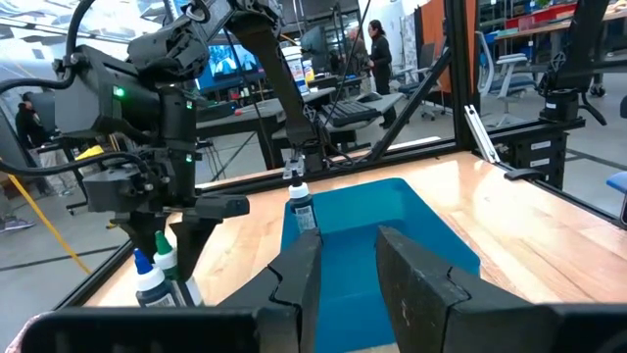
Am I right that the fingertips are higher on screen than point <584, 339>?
Yes.
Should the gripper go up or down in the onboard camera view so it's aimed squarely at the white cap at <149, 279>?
Down.
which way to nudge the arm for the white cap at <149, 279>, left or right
Left.
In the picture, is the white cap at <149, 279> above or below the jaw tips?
Below.
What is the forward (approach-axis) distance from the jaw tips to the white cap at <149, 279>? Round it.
Approximately 16 cm.
